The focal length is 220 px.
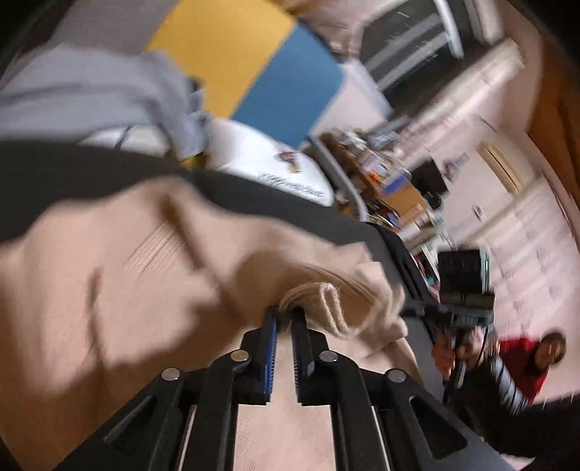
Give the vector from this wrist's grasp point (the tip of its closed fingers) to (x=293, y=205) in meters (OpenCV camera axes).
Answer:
(0.013, -0.107, 0.217)

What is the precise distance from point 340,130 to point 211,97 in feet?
3.129

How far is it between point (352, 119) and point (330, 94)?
0.557 metres

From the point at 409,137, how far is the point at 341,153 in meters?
0.639

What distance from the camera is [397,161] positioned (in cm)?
136.0

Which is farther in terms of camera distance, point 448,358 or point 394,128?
point 394,128

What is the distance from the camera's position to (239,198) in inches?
10.43

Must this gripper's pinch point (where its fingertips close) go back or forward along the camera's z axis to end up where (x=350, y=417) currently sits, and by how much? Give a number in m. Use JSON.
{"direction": "back", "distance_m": 0.079}

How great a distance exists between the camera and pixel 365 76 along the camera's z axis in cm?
100.2

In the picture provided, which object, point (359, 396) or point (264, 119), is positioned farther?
point (264, 119)

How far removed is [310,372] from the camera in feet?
0.254

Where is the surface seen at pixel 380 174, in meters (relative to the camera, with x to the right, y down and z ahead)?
(0.646, -0.523, 1.351)

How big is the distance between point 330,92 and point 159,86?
2.331ft

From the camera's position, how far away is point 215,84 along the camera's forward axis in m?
0.533

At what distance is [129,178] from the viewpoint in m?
0.165

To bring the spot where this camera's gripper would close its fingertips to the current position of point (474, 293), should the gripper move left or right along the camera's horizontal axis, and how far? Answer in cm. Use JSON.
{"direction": "right", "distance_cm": 24.7}

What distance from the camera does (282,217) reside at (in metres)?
0.304

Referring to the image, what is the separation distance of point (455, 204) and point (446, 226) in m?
0.335

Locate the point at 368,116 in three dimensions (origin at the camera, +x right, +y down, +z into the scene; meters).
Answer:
(0.578, -0.938, 1.270)

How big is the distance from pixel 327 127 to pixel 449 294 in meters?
1.293

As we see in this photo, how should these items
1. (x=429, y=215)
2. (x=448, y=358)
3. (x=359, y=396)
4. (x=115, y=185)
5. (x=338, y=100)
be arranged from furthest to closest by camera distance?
1. (x=429, y=215)
2. (x=338, y=100)
3. (x=448, y=358)
4. (x=115, y=185)
5. (x=359, y=396)

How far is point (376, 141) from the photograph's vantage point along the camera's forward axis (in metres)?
1.371

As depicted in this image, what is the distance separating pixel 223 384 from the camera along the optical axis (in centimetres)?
6.2

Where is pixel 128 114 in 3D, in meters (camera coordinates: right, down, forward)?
(-0.305, -0.269, 0.293)

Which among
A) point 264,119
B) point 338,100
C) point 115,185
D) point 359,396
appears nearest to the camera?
point 359,396

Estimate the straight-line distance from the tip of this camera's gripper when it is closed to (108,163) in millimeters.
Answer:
209

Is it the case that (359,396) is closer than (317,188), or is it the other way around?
(359,396)
